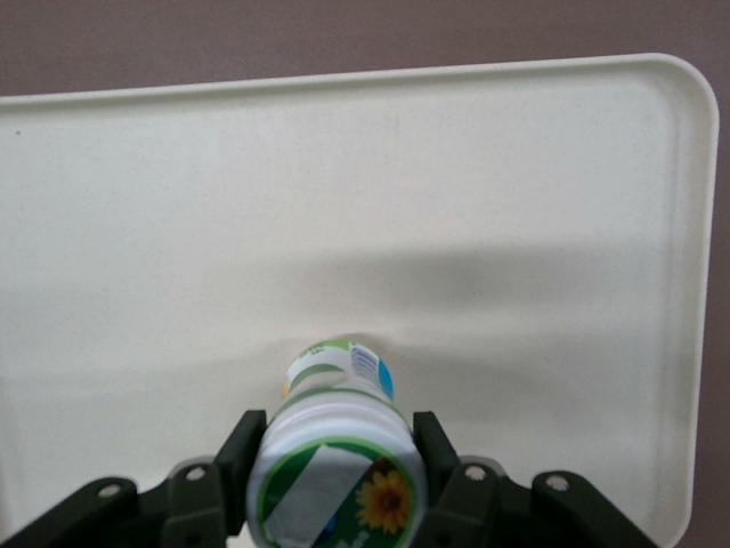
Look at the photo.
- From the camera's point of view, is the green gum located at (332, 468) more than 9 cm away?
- yes
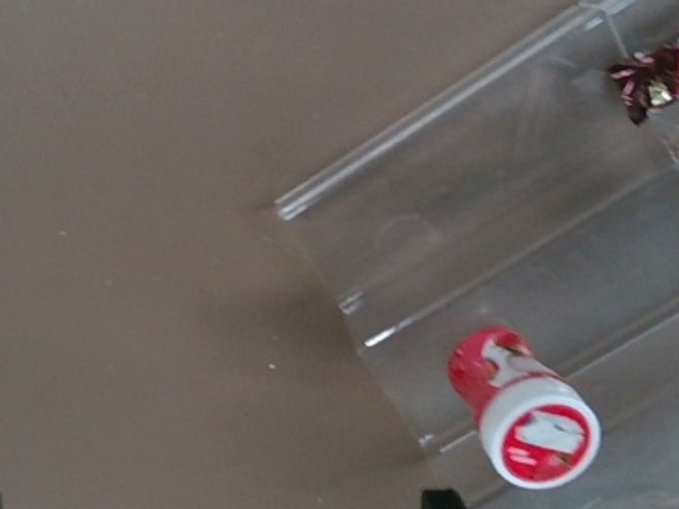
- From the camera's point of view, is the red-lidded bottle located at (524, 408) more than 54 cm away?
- no
